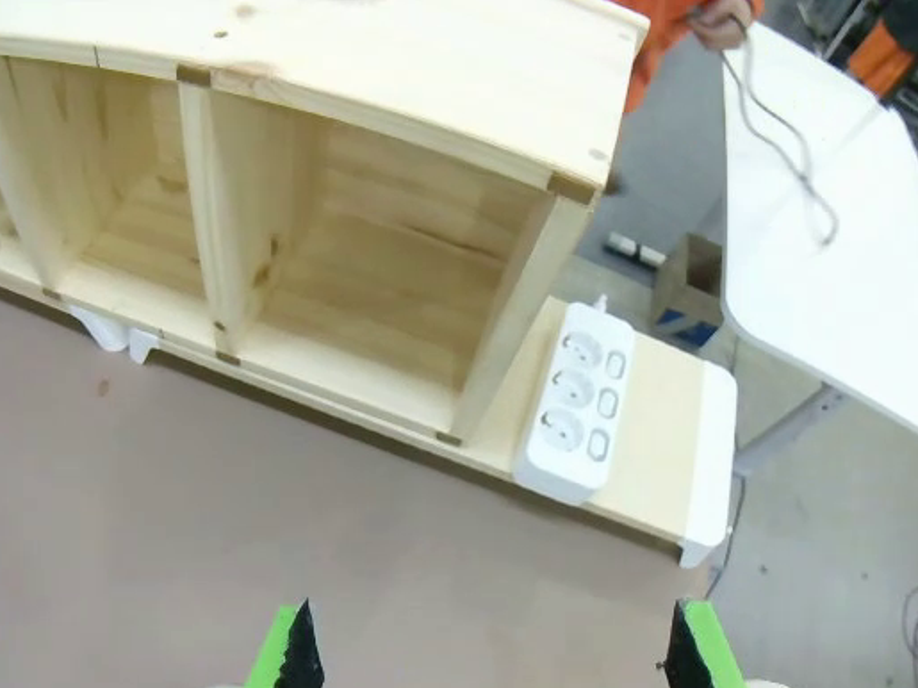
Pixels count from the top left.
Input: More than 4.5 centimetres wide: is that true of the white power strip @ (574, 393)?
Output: yes
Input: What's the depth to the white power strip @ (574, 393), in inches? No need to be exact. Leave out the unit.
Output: 21
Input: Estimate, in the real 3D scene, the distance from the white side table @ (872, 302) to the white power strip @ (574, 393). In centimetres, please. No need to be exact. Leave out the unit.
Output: 68
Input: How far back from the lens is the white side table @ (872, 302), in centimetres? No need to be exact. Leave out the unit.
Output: 88
